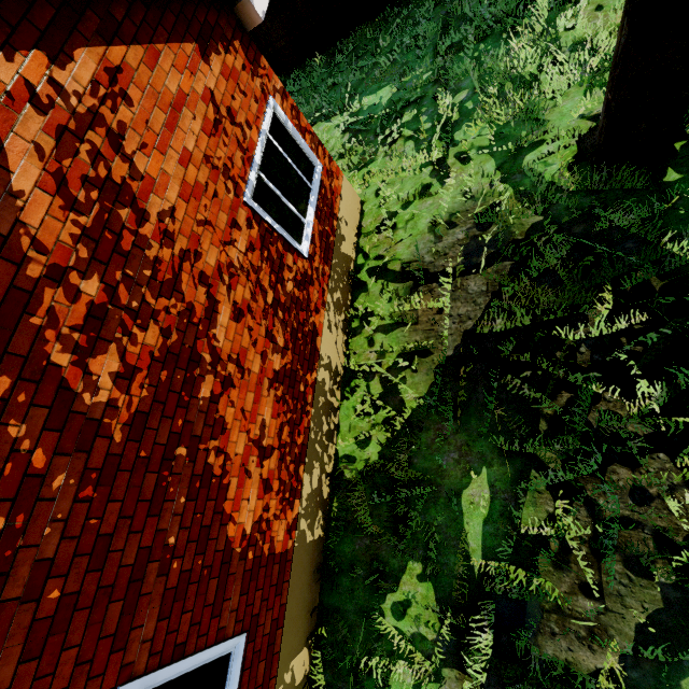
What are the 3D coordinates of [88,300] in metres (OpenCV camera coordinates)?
(-2.13, -0.36, 2.88)

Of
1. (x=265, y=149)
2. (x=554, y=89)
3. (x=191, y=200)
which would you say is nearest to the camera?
(x=191, y=200)

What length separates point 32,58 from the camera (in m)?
2.70

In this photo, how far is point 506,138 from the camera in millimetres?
6277

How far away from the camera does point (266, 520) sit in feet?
14.3

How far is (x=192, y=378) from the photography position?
143 inches

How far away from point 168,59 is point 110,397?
12.0 ft

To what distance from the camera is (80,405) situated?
2.75 m

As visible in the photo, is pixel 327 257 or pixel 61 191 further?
pixel 327 257

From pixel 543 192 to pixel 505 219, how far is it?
2.19ft

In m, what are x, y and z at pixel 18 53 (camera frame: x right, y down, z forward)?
(-2.48, -2.22, 2.63)

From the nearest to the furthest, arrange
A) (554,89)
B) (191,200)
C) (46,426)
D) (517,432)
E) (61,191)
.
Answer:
1. (46,426)
2. (61,191)
3. (191,200)
4. (517,432)
5. (554,89)

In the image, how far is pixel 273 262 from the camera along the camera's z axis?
4.94 meters

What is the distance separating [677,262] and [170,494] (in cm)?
636

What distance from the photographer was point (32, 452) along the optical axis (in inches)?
97.6

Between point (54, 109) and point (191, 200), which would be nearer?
point (54, 109)

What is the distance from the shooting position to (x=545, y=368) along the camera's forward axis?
15.2 feet

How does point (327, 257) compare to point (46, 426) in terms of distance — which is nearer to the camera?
point (46, 426)

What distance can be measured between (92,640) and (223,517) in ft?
4.42

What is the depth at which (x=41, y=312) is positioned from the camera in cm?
260

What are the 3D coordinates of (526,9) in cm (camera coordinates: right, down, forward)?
(379, -696, 715)

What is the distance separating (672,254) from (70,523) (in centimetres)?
696

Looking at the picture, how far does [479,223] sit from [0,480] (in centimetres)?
661
